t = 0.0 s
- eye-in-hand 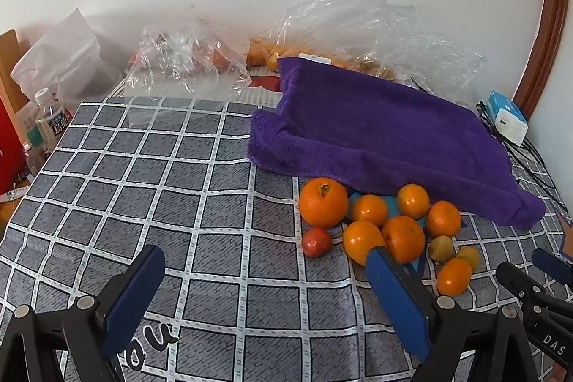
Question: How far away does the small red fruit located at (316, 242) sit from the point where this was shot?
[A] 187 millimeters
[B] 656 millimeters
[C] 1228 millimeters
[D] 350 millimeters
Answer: [A] 187 millimeters

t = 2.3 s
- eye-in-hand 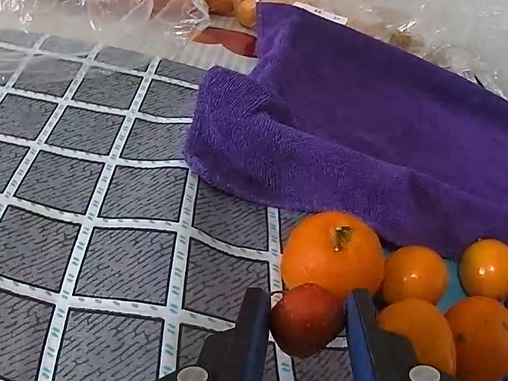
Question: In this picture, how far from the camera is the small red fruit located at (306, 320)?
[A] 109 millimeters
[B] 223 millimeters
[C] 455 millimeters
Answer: [A] 109 millimeters

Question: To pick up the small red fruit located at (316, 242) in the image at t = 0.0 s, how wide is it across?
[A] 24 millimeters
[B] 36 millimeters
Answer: [A] 24 millimeters

